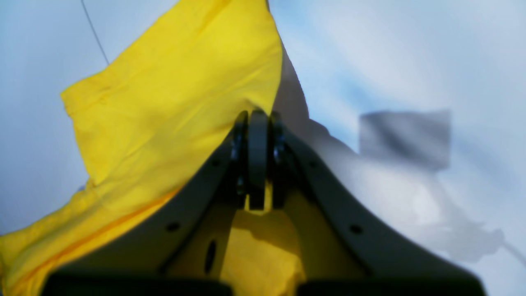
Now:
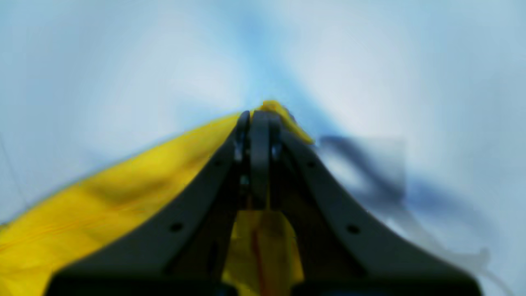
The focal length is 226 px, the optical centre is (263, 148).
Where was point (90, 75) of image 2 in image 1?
hidden
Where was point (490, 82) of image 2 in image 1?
out of view
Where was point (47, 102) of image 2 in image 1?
hidden
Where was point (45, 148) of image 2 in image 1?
hidden
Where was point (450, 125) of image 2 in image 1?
out of view
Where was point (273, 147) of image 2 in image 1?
on the gripper
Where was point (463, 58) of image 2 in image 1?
out of view
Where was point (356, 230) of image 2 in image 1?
on the gripper
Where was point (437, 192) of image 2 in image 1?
out of view
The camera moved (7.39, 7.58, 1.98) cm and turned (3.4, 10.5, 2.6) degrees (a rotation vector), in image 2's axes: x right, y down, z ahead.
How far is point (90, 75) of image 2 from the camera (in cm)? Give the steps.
In image 1: hidden, so can't triangulate
Depth by eye ≈ 14.0 cm
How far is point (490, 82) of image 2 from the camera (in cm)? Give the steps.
In image 1: out of view, so can't triangulate
Depth by eye ≈ 10.9 cm
